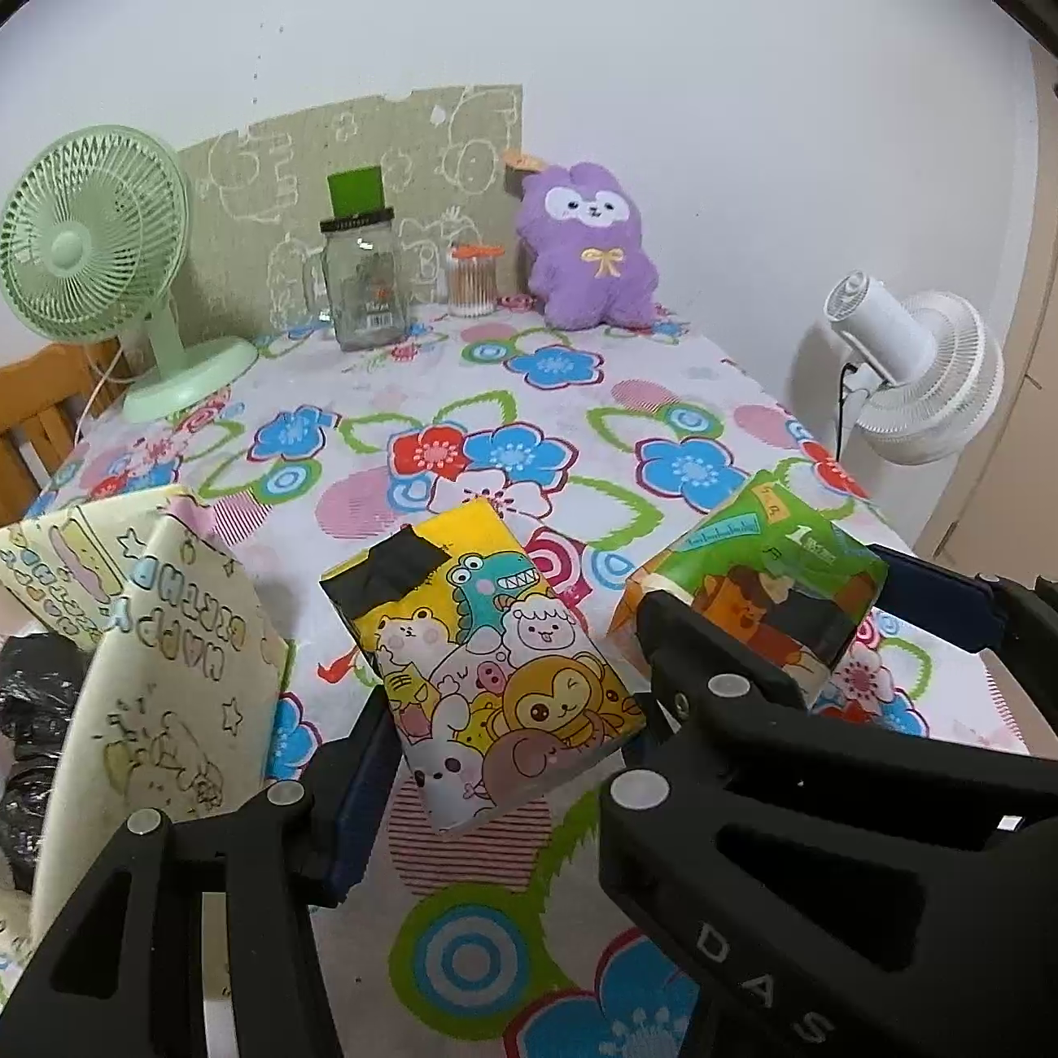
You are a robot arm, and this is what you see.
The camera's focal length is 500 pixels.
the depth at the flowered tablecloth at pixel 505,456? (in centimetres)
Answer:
30.5 cm
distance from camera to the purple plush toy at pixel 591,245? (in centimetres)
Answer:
41.9 cm
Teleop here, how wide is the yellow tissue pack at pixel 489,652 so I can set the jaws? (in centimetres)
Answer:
4.5 cm
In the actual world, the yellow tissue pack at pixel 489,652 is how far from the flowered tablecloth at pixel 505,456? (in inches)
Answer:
8.5 in
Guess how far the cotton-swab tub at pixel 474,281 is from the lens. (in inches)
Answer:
18.6 in
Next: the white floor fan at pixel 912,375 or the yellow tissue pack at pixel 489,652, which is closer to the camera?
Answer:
the yellow tissue pack
